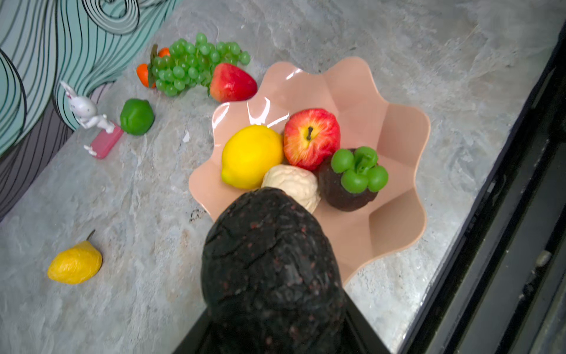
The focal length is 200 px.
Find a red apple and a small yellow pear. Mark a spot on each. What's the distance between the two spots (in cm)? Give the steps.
Red apple: at (311, 133), depth ≈ 20.6 cm
Small yellow pear: at (75, 264), depth ≈ 28.7 cm
Gap across the image ≈ 36.5 cm
Depth gap = 28.7 - 20.6 = 8.1 cm
Straight-line distance = √(gap across the image² + depth gap²) = √(36.5² + 8.1²) = 37.4 cm
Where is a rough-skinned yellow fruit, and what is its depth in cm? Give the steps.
Location: (252, 151)
Opposite edges: (222, 156), (283, 158)
Size in pixels = √((283 - 222)² + (158 - 156)²) = 61 px
Real size ≈ 6.9 cm
Distance from the camera = focal length · real size / size in pixels = 200 · 6.9 / 61 = 22.6 cm
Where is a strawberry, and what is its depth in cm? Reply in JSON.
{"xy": [233, 85], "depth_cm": 31.2}
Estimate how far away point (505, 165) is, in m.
0.210
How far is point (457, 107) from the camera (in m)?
0.241
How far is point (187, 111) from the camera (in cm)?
37.7
